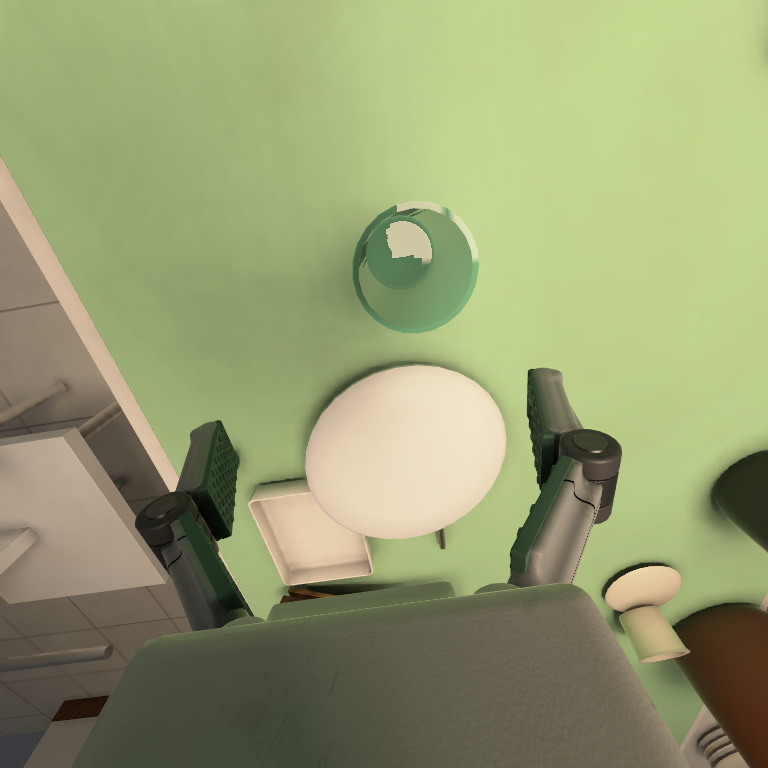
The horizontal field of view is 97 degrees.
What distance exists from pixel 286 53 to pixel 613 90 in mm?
280

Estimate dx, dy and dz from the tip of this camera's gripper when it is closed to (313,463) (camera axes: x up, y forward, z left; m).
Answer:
(-0.078, 0.239, 0.079)

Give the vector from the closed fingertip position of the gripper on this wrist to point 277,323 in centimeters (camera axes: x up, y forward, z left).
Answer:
(8.2, 21.6, 11.4)

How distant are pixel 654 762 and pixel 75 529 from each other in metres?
1.217

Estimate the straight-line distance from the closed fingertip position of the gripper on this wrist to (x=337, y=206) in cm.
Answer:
25.4

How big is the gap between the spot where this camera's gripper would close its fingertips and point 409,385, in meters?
0.221

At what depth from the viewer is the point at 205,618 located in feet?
0.258

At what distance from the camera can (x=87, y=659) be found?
0.823 m

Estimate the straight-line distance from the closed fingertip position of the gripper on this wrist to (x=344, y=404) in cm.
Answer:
22.1

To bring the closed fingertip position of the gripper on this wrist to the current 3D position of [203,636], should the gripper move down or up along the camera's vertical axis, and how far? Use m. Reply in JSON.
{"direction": "down", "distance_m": 0.027}

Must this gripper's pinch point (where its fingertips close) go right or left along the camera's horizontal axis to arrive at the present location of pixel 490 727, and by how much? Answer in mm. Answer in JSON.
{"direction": "right", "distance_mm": 17}

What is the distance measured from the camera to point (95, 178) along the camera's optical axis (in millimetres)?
309

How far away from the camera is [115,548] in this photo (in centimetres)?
90.2

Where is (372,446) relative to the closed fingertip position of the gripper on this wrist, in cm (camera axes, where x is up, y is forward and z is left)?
(-5.8, 23.9, 1.0)

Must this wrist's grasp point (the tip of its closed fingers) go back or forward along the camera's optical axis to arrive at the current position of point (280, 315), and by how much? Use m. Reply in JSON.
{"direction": "forward", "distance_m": 0.212}

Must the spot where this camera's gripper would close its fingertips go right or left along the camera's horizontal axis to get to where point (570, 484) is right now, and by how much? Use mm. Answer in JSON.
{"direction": "right", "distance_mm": 53}

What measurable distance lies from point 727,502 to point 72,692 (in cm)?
348.0

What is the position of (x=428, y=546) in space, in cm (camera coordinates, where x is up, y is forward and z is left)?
(-26.1, 54.1, -7.2)

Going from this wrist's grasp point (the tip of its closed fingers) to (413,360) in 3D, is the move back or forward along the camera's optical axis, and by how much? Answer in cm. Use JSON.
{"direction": "forward", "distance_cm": 24.0}

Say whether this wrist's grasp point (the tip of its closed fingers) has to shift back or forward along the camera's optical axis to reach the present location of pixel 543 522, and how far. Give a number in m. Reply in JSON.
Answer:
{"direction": "back", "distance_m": 0.078}
